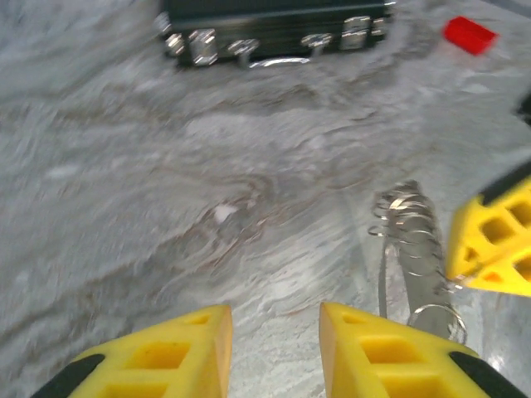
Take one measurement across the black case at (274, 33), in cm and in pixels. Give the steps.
Real size ≈ 29.5 cm
Edge pixels: (158, 33), (387, 33)
Size in pixels = 387 - 158 = 229 px
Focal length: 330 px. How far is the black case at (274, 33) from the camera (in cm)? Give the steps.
Depth = focal length · real size / size in pixels = 330 · 29.5 / 229 = 42.5 cm
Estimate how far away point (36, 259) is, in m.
0.284
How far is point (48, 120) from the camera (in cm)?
37.8
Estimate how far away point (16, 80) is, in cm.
41.6
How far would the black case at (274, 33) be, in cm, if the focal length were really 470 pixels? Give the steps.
Depth = focal length · real size / size in pixels = 470 · 29.5 / 229 = 60.5 cm
